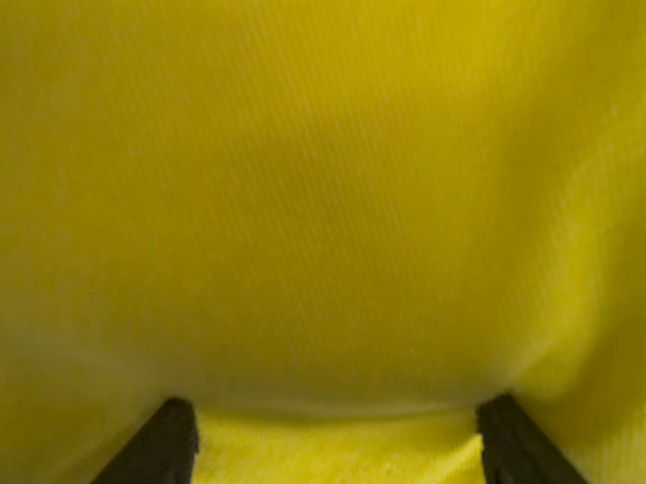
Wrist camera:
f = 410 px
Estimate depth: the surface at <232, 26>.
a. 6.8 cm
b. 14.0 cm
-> a
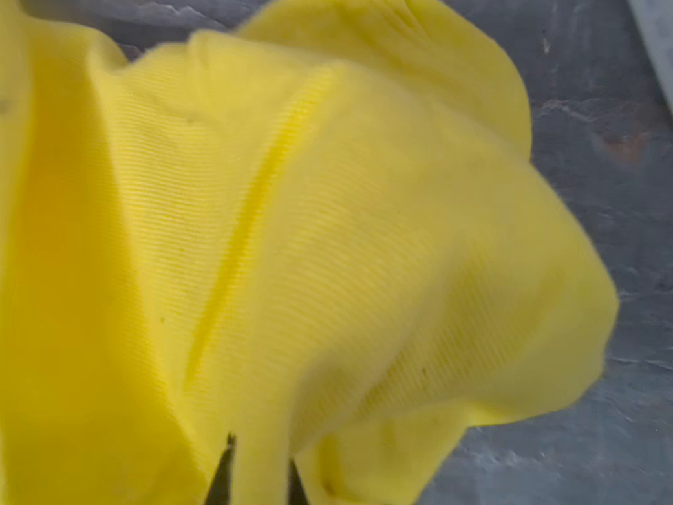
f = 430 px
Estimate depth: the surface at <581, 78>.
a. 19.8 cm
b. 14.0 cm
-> a
